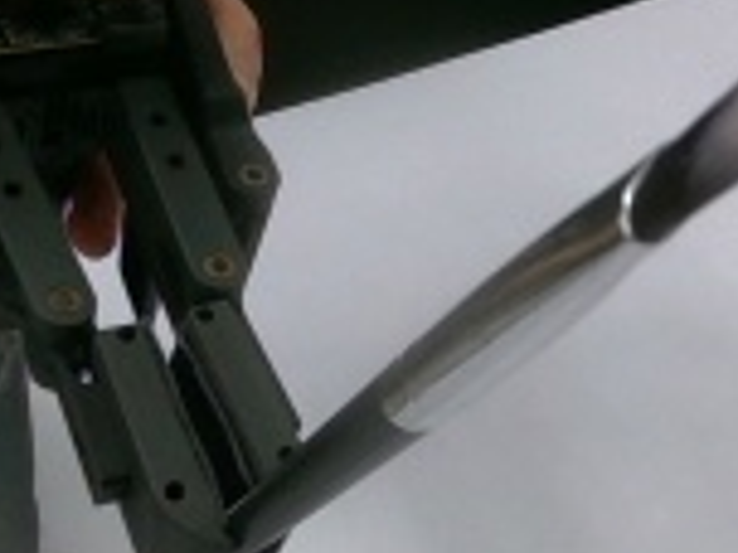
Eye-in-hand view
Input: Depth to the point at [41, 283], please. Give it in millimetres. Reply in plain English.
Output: From the look of it, the point at [41, 283] is 164 millimetres from the camera.
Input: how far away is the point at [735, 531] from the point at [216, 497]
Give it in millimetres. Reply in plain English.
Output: The point at [216, 497] and the point at [735, 531] sit about 149 millimetres from each other.
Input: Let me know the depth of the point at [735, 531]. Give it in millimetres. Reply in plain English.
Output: Relative to the camera, the point at [735, 531] sits at a depth of 248 millimetres.
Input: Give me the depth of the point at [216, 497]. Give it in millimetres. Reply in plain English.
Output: From the lens, the point at [216, 497] is about 149 millimetres away.
